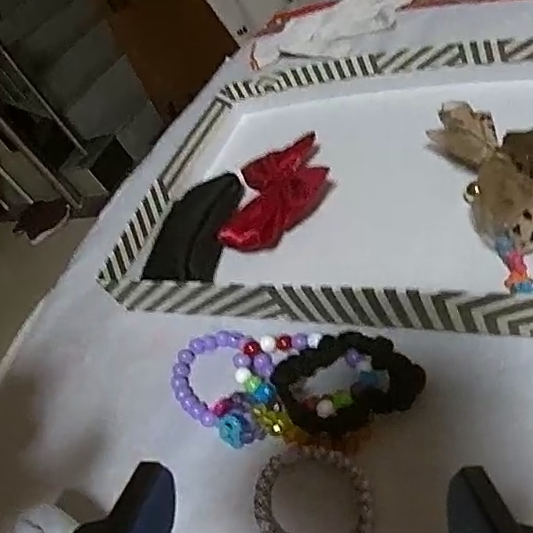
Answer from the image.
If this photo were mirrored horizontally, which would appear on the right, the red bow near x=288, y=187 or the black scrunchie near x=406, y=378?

the red bow

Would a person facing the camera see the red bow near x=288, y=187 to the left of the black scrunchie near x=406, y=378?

no

